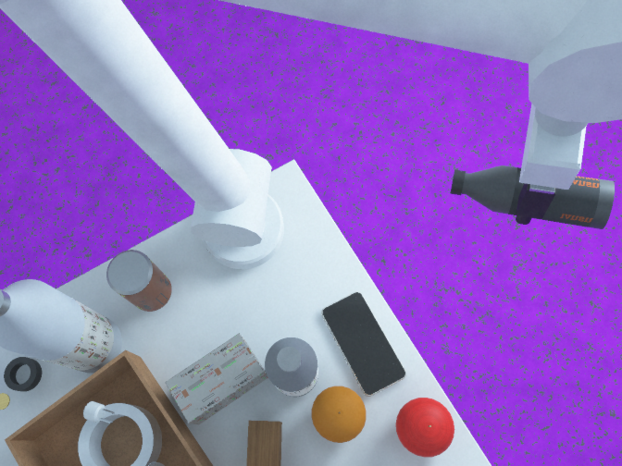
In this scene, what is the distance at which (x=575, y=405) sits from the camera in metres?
1.64

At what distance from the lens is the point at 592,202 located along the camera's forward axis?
2.268ft

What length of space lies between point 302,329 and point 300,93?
3.950 ft

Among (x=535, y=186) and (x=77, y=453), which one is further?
(x=77, y=453)

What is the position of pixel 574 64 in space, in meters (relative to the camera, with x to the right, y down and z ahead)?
(0.173, -0.112, 0.409)

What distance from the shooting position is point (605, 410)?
64.35 inches

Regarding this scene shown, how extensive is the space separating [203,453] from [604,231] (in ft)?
4.62

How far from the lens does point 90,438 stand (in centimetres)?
83.1

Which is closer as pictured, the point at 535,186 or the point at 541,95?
the point at 541,95

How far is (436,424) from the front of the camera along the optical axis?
0.81m

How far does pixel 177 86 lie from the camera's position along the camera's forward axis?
1.947ft

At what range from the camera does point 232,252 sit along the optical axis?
3.052 ft

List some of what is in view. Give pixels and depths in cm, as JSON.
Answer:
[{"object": "box", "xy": [216, 380], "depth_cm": 82.8}, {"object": "charger", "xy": [95, 412], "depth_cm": 81.5}, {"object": "can", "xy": [139, 280], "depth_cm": 82.9}]

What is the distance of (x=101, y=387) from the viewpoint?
0.89 metres

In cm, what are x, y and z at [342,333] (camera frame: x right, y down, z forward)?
(4.7, 15.1, 91.4)

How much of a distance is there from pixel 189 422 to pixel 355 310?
0.964 ft

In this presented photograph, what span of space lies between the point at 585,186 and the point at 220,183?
1.377ft
